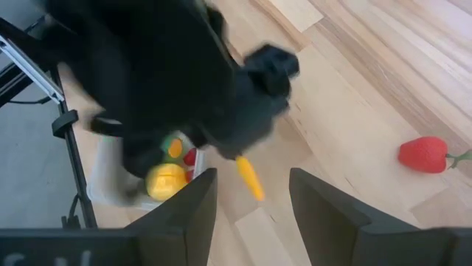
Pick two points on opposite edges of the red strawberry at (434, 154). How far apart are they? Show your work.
Real span ~ 3.8 cm
Edges: (434, 137), (434, 173)
Apparent span = 173 - 137 = 36 px
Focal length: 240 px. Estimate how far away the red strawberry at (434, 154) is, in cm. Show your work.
Depth = focal length * real span / apparent span = 240 * 3.8 / 36 = 25.3 cm
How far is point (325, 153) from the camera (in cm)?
29.9
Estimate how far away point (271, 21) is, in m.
0.386
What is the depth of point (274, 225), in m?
0.290
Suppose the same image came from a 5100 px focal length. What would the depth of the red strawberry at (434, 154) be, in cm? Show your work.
Depth = focal length * real span / apparent span = 5100 * 3.8 / 36 = 538.3 cm
